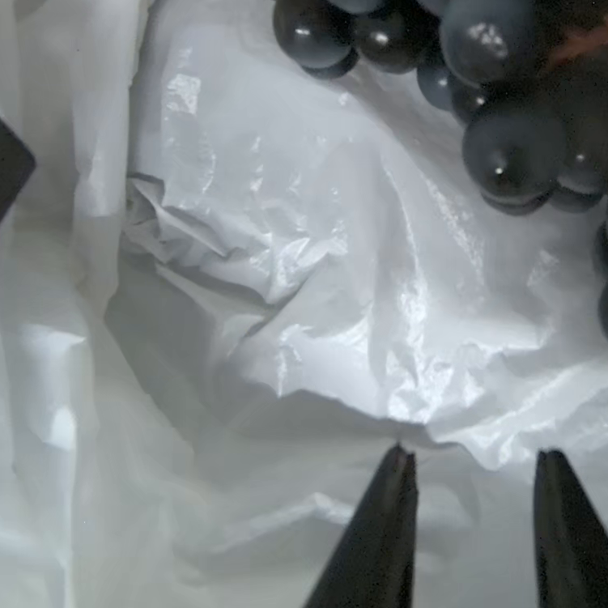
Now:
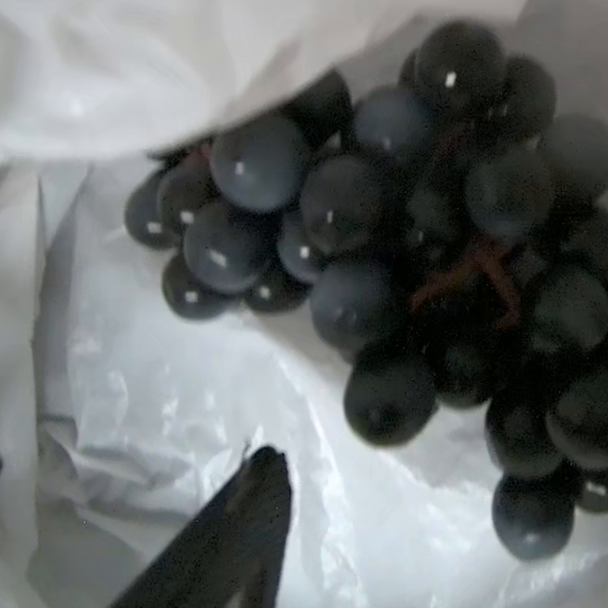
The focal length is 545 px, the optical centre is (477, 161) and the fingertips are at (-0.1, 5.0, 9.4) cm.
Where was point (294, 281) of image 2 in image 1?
[420, 15]
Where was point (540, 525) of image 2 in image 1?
out of view
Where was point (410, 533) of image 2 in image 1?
[481, 341]
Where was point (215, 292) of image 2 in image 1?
[334, 15]
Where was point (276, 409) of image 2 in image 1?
[363, 200]
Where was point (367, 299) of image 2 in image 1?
[512, 21]
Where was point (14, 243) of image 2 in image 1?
out of view
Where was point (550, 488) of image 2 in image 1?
out of view
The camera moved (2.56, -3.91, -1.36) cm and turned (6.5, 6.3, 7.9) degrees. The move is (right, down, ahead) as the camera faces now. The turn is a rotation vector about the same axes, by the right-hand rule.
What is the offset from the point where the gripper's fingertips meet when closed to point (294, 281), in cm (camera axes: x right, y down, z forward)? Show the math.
Match in image 1: (420, 15)
Lens distortion: small
With the camera's turn undone = (420, 15) rotated by (-6.5, -6.3, -7.9) degrees = (345, 91)
Parallax in y = 91 − 281 = -190 px
Pixels from centre = 91 − 161 = -70 px
Depth = (focal length × move down − pixels from centre × move ahead) / parallax = (545 × (-3.91) − (-70) × (-1.36)) / (-190) = (-2130.95 − 95.2) / (-190) = -2226.15 / (-190) = 11.7 cm
Right of the camera ≈ -3.9 cm
Down from the camera ≈ 2.4 cm
From the fingertips = (right, down, depth) − fingertips = (-3.9, 2.4, 11.7) − (-0.1, 5.0, 9.4) = (-3.8, -2.6, 2.3) cm
Would the fingertips close on that exact spot? no
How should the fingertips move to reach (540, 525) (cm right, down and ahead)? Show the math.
Match in image 1: out of view, so can't triangulate
Depth by eye ≈ 11.9 cm
Right of the camera ≈ 1.4 cm
Down from the camera ≈ 7.4 cm
From the fingertips = (right, down, depth) − fingertips = (1.4, 7.4, 11.9) − (-0.1, 5.0, 9.4) = (1.5, 2.4, 2.5) cm
Would the fingertips close on that exact spot? no
